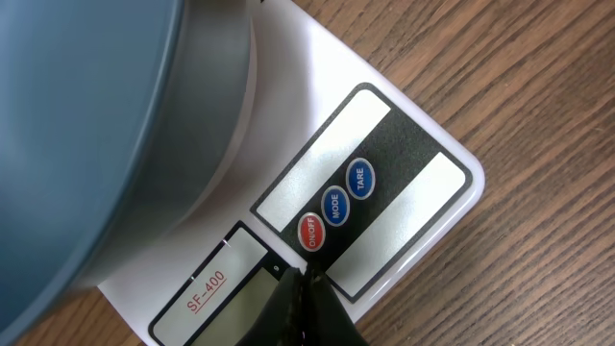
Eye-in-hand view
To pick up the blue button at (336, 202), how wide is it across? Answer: 0.4 inches, roughly.
